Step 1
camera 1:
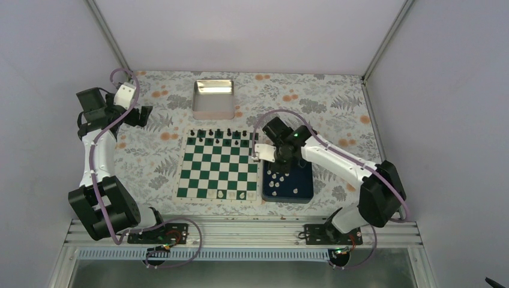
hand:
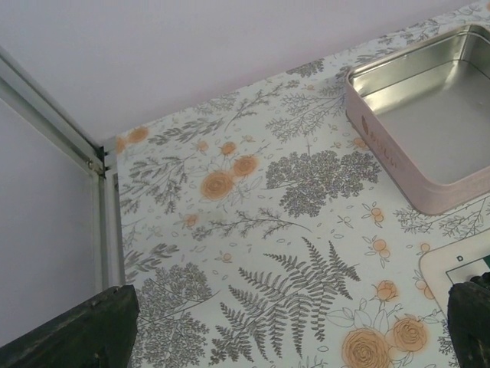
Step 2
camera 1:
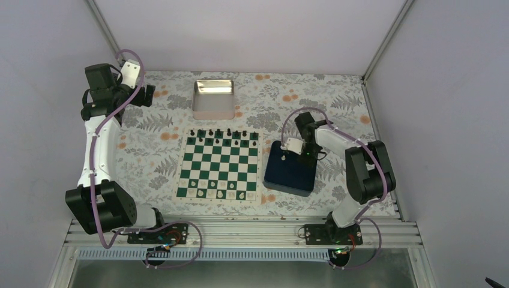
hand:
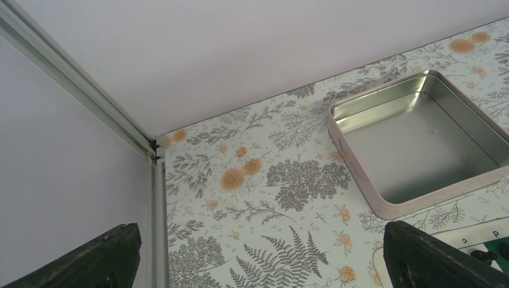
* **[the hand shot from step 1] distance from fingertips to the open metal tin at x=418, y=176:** 25 centimeters
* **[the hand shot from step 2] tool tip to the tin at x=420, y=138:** 41 centimeters
